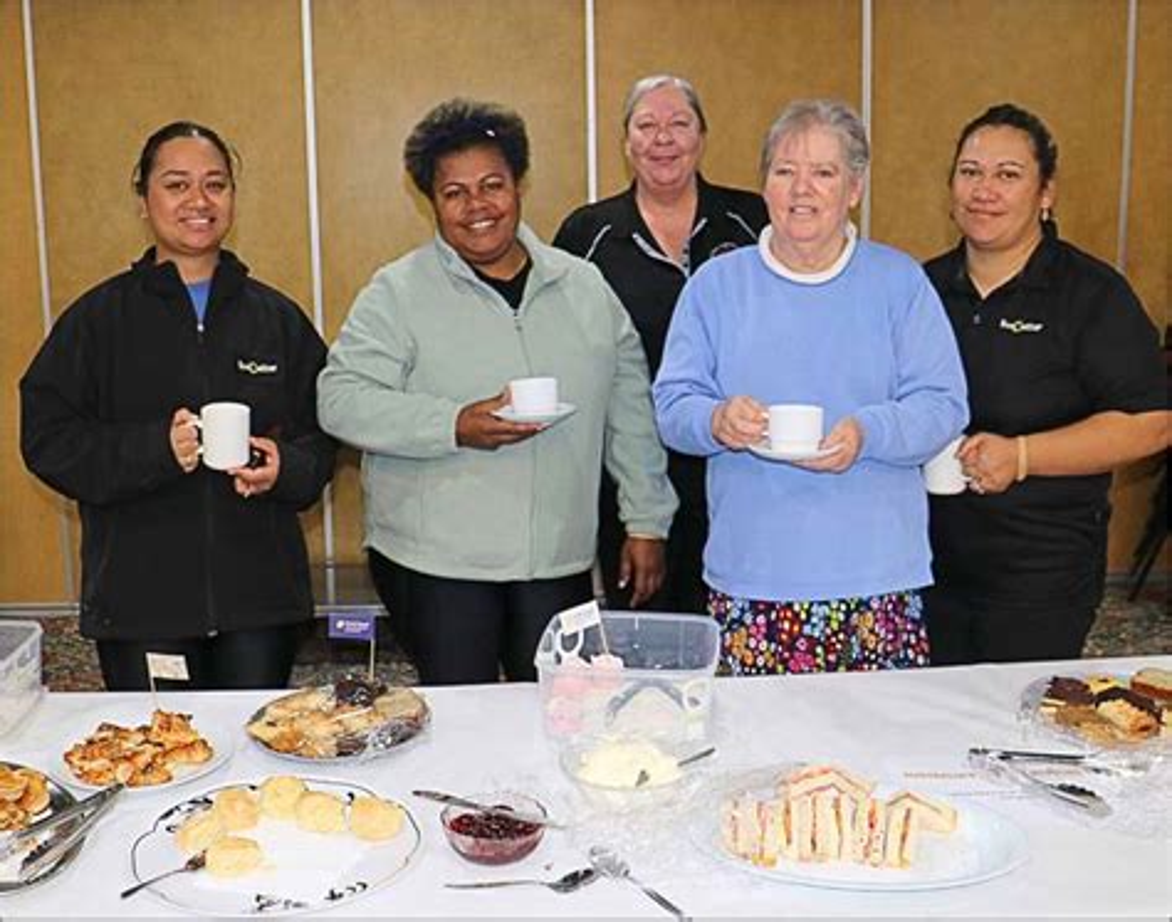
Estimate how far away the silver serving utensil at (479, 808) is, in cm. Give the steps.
Endpoints: (412, 794), (563, 825)
True span ≈ 17.4 cm
Span in the image = √((563 − 412)² + (825 − 794)²) = 154 px
Focal length ≈ 1360 px
Depth = focal length × true span / span in the image = 1360 × 17.4 / 154 = 153.7 cm
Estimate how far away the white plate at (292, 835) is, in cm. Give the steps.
Endpoints: (134, 842), (420, 842)
True span ≈ 30.6 cm
Span in the image = 420 − 134 = 286 px
Depth = focal length × true span / span in the image = 1360 × 30.6 / 286 = 145.5 cm
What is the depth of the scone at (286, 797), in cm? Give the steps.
Endpoints: (258, 790), (308, 790)
True span ≈ 5.7 cm
Span in the image = 308 − 258 = 50 px
Depth = focal length × true span / span in the image = 1360 × 5.7 / 50 = 155.0 cm
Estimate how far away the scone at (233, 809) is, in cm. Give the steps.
Endpoints: (211, 809), (260, 809)
True span ≈ 5.5 cm
Span in the image = 260 − 211 = 49 px
Depth = focal length × true span / span in the image = 1360 × 5.5 / 49 = 152.7 cm
